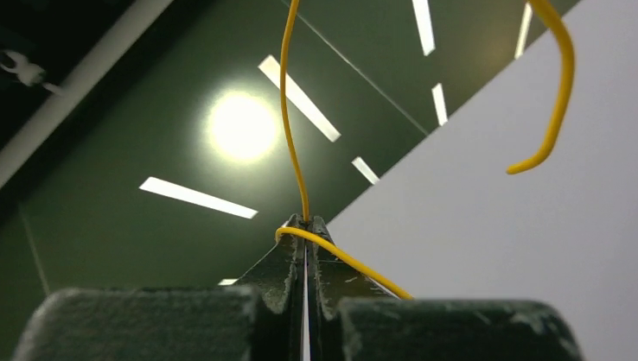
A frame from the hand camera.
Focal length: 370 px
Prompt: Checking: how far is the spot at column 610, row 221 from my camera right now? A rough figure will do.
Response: Roughly 59 cm.

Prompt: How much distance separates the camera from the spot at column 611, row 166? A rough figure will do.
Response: Roughly 60 cm.

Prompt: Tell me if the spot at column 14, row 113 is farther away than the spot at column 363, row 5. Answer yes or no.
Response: Yes.

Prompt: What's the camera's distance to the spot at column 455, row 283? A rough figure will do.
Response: Roughly 65 cm.

